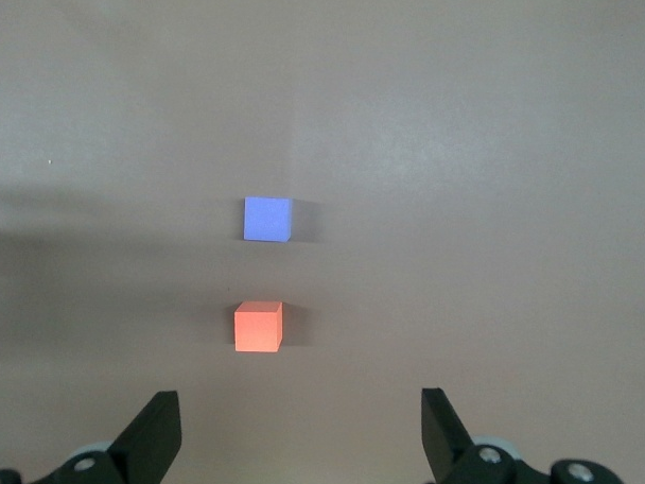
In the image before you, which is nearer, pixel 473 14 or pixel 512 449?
pixel 473 14

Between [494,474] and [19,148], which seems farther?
[19,148]

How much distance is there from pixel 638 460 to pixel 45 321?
39.48 inches

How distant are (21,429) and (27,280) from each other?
26.2cm

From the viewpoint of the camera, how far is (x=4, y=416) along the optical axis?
694 mm

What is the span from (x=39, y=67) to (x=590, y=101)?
81.6 cm

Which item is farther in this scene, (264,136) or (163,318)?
(163,318)

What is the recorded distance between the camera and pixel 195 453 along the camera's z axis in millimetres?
694

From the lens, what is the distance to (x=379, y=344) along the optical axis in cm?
65.5

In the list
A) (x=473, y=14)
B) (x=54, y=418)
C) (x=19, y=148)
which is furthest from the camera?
(x=54, y=418)

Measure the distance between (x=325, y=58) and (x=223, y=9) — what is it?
0.164 meters

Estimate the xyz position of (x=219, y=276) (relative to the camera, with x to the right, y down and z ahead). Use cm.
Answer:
(-16.3, 5.5, 65.0)

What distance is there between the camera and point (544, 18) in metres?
0.581

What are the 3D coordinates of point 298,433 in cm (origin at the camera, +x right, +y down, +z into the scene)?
(-4.0, 32.1, 68.2)

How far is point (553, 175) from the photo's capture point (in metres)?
0.609

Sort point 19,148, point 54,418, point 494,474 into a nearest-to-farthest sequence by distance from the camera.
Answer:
point 494,474 → point 19,148 → point 54,418

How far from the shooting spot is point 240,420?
0.683 m

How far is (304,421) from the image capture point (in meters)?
0.678

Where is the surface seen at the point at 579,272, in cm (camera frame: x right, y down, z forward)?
(40.0, 4.7, 62.7)

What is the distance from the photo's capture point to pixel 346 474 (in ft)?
2.259

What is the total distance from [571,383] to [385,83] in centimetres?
55.9

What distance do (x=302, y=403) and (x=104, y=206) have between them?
1.465ft

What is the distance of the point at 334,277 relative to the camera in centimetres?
64.3
